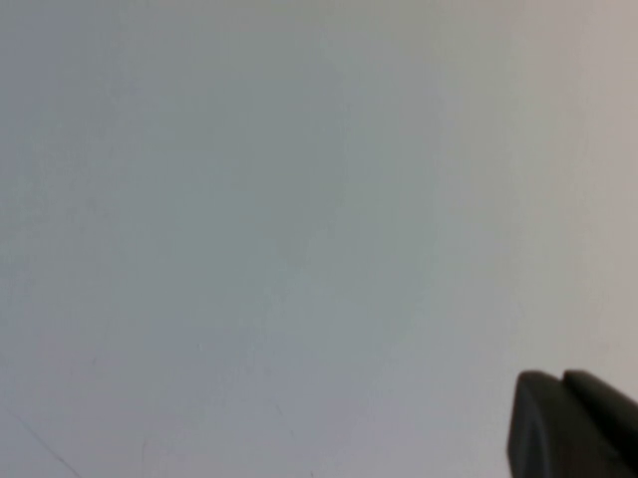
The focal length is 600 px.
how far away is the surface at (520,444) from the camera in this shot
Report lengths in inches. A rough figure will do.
4in.

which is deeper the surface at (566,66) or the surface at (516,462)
The surface at (566,66).

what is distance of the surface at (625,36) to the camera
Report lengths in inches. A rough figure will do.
15in.

